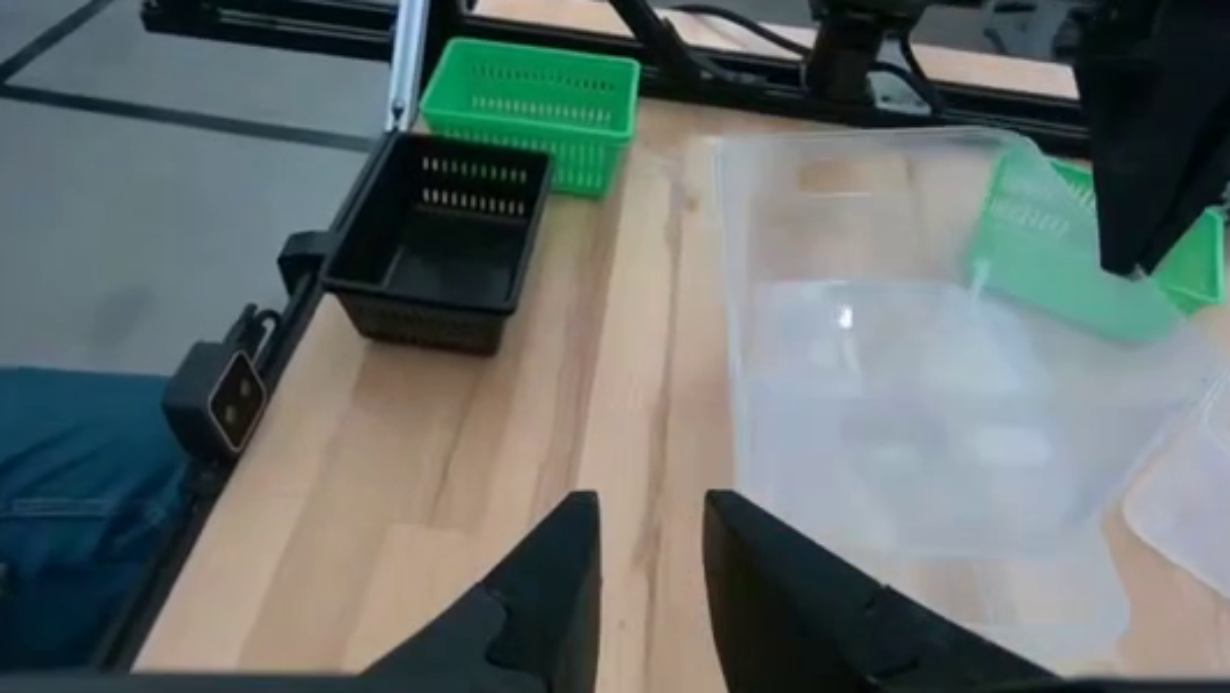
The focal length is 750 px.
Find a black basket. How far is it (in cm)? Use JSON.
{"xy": [438, 223], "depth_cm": 52.9}
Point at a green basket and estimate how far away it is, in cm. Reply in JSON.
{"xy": [515, 96], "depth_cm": 59.7}
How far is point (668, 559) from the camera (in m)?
0.381
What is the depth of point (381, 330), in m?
0.444
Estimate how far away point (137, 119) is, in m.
2.004
